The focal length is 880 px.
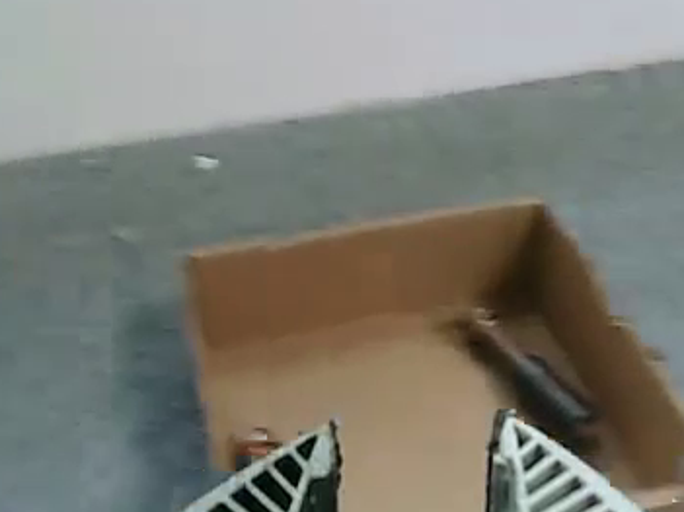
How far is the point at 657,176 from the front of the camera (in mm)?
455

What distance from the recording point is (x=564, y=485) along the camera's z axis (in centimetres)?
10.3

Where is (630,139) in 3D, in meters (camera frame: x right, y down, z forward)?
(0.159, -0.064, 0.481)

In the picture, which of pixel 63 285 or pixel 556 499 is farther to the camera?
pixel 63 285

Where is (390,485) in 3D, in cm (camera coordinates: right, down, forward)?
(1.8, 8.5, 31.9)

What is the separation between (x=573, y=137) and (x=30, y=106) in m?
0.29

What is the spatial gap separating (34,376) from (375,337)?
0.469 feet

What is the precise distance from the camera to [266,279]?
364mm

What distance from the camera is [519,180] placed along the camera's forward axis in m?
0.46

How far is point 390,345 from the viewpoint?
371 millimetres

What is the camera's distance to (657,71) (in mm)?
533

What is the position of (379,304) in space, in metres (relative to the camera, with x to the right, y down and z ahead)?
(0.016, 0.022, 0.389)

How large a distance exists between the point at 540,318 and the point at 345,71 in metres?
0.21

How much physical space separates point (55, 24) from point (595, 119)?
0.29 m

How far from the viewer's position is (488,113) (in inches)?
19.86

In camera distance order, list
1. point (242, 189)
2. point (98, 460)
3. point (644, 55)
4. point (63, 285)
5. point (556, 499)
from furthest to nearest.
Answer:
point (644, 55), point (242, 189), point (63, 285), point (98, 460), point (556, 499)

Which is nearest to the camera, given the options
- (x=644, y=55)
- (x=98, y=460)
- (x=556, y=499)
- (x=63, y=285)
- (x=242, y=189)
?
(x=556, y=499)

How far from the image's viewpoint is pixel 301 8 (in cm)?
48.6

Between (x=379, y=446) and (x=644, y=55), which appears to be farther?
(x=644, y=55)

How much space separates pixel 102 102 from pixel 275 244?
185 mm

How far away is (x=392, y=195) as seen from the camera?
0.45 m

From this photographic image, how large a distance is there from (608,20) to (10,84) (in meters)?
0.35

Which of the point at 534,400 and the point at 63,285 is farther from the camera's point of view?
the point at 63,285
